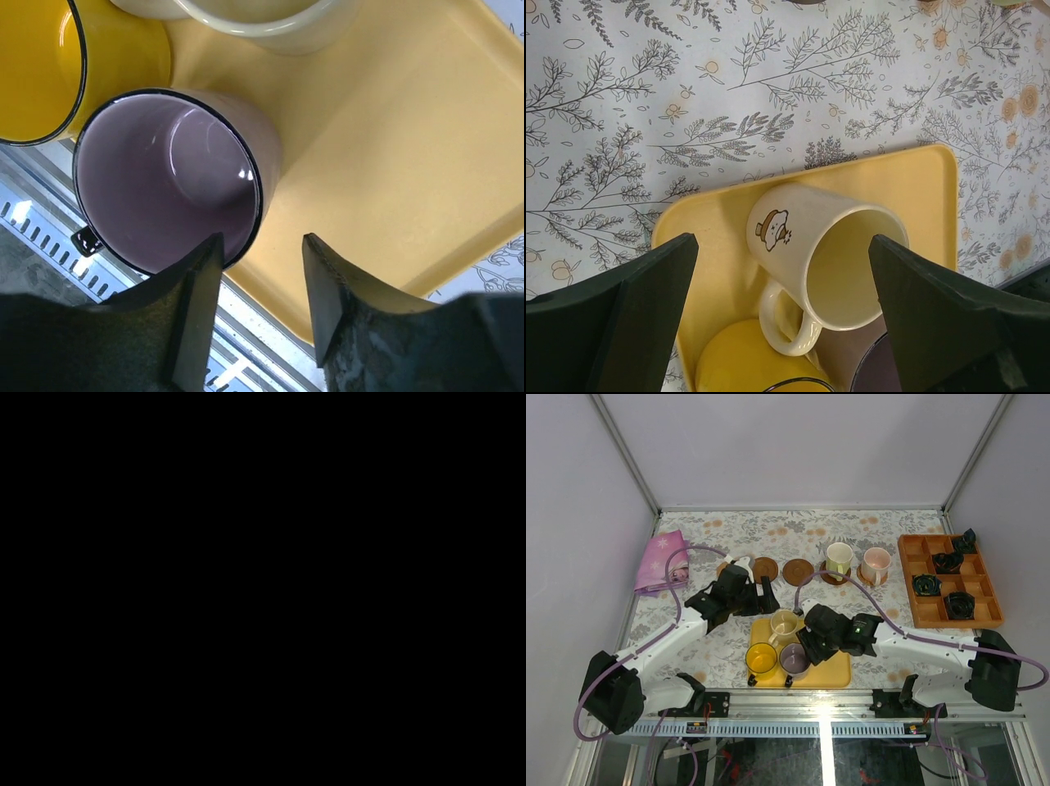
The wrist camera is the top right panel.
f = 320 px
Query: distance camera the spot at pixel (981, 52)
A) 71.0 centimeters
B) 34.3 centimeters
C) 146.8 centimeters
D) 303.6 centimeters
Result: B
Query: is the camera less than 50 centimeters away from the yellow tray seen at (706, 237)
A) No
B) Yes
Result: B
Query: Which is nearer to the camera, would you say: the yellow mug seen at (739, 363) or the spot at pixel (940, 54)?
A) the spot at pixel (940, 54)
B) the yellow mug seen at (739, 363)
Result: B
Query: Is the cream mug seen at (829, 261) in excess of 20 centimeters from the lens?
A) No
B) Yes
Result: B
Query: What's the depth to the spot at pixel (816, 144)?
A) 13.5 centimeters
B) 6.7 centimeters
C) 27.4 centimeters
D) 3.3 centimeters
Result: C
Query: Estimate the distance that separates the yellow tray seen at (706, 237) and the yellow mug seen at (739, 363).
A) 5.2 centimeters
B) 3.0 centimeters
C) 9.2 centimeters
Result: C
